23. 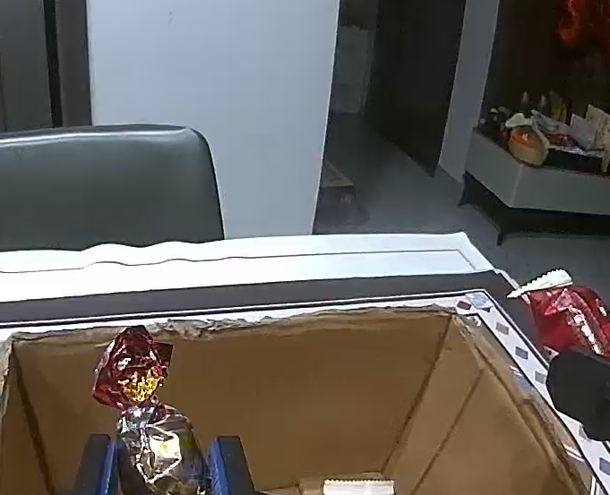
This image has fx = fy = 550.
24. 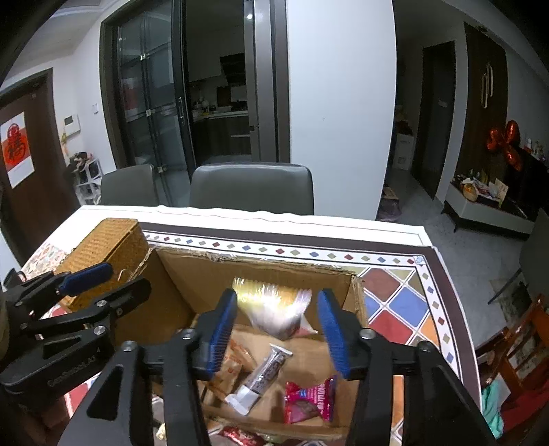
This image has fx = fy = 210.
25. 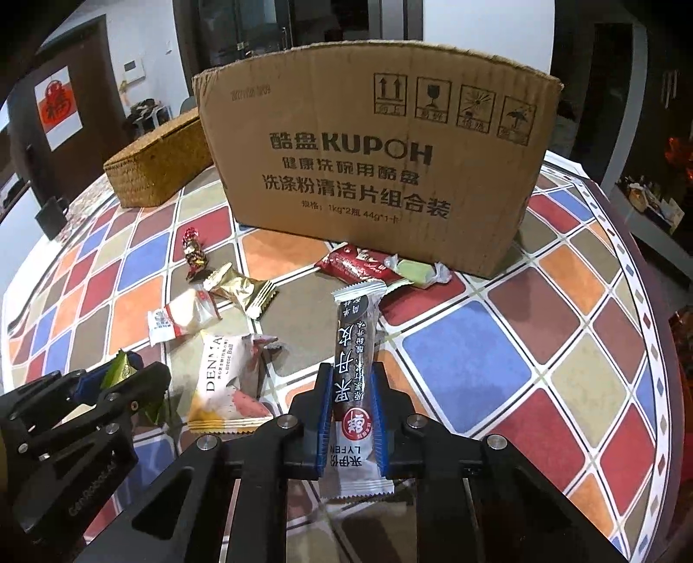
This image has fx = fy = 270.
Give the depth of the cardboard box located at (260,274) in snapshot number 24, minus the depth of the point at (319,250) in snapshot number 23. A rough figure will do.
-0.41 m

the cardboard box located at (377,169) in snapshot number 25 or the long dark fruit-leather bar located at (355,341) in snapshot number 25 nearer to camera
the long dark fruit-leather bar

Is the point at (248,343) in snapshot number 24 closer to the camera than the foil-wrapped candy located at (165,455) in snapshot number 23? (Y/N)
N

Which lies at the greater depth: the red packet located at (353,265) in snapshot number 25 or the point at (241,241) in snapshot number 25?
the point at (241,241) in snapshot number 25

